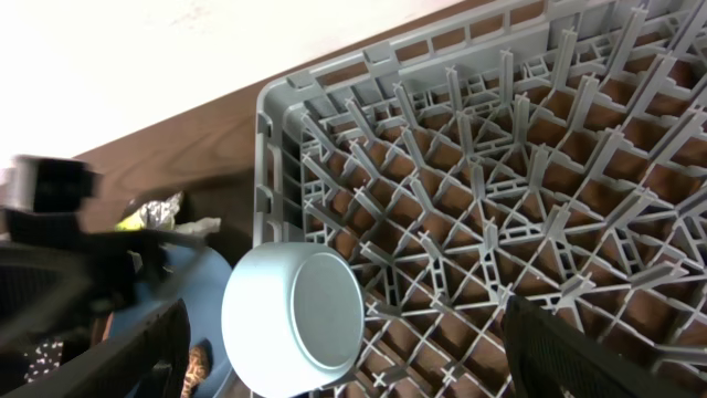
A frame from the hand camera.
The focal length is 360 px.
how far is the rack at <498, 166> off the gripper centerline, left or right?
Right: 15.1 cm
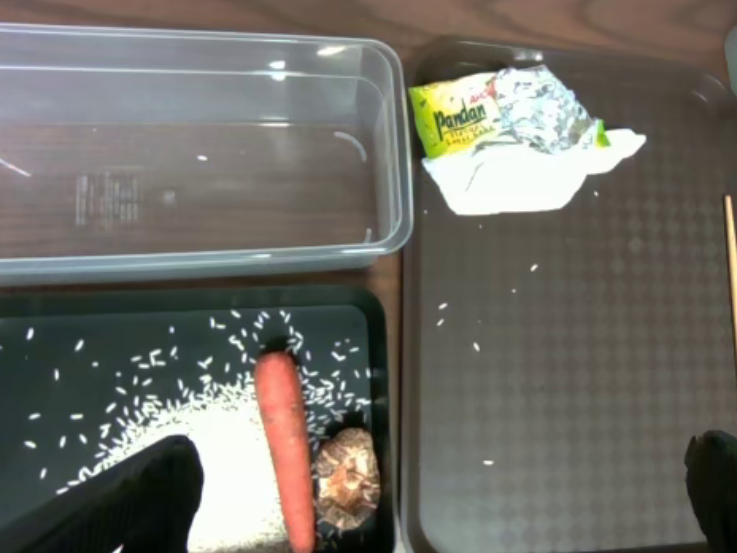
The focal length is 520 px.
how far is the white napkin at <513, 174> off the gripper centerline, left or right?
Right: 5.2 cm
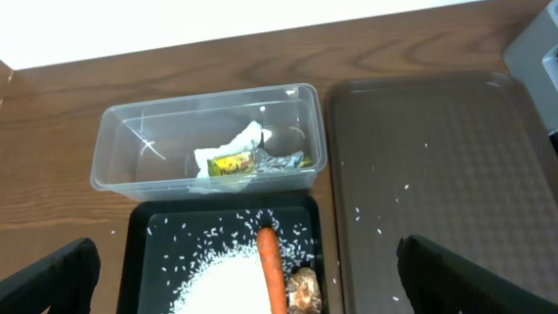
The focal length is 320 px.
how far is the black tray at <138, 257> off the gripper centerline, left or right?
Left: 16.0 cm
